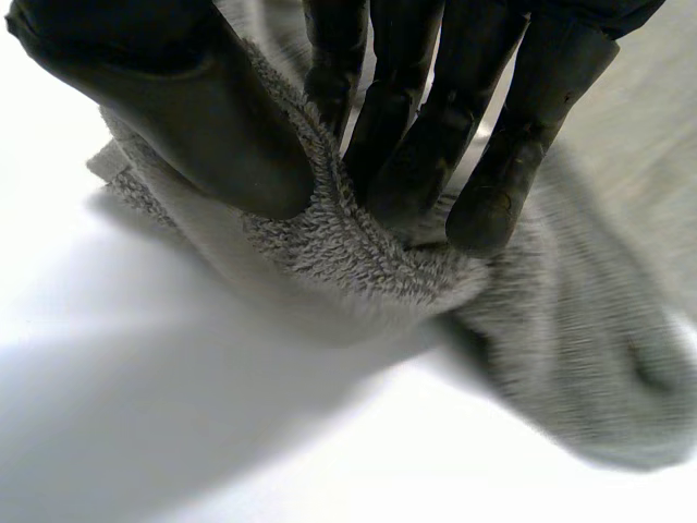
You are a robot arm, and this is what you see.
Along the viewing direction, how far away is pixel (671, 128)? 55.1 cm
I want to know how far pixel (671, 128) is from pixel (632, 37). 13.5 cm
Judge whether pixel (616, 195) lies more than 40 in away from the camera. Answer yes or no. No
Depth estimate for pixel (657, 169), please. 56.5 cm
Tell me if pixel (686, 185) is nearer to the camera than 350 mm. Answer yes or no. No
